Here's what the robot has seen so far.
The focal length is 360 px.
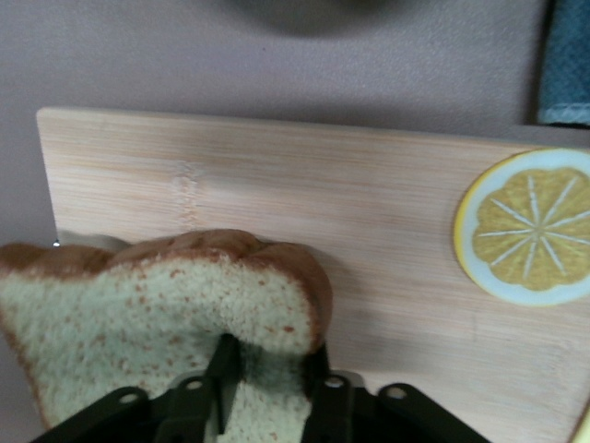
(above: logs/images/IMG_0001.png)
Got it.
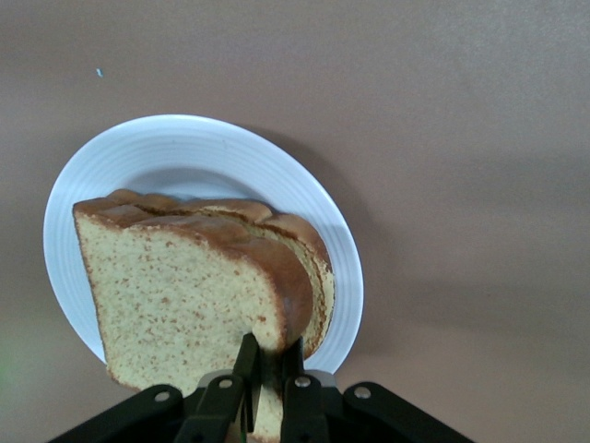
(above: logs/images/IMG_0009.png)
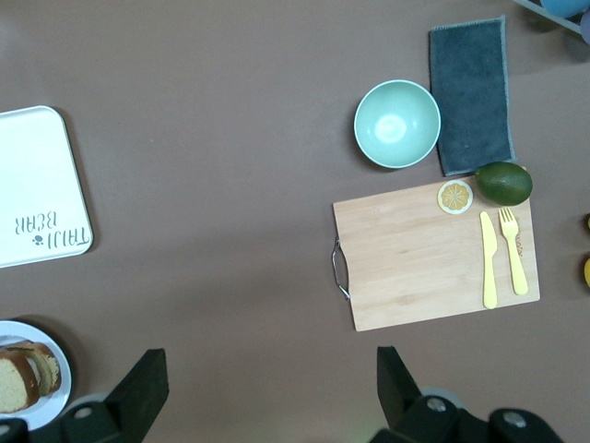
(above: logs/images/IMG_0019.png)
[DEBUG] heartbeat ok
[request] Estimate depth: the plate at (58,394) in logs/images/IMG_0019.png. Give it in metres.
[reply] 0.658 m
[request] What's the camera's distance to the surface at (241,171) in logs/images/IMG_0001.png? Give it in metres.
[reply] 0.143 m
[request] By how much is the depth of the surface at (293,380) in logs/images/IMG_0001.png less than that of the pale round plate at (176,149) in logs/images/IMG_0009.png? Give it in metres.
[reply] 0.064 m
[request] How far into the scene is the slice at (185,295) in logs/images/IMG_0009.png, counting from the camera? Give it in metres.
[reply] 0.168 m
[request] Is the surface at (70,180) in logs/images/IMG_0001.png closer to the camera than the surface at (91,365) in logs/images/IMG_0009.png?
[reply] yes
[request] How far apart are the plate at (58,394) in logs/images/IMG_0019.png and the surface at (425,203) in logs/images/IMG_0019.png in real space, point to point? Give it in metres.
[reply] 0.753 m
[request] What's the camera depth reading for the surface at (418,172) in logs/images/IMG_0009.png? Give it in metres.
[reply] 0.217 m
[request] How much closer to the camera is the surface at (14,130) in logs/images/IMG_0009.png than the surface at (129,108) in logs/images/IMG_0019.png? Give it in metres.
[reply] 0.359 m
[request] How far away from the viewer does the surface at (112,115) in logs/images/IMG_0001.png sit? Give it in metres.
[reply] 0.146 m
